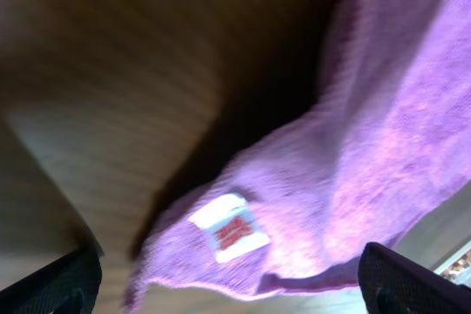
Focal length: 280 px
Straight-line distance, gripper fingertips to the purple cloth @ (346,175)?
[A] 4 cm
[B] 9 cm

[B] 9 cm

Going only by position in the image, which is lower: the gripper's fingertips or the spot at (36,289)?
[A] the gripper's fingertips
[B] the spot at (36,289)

[B] the spot at (36,289)

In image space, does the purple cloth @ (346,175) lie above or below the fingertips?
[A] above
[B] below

[A] above

